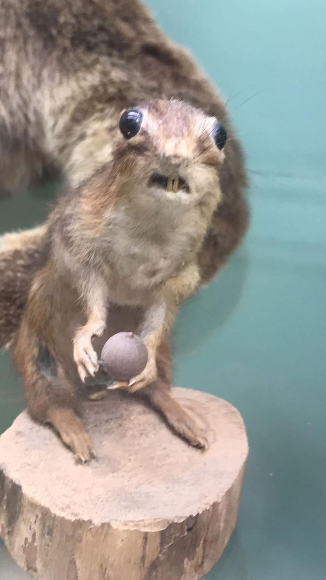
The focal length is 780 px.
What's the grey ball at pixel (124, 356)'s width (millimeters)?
21 mm.
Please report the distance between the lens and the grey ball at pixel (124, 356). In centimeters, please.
35.2 cm.
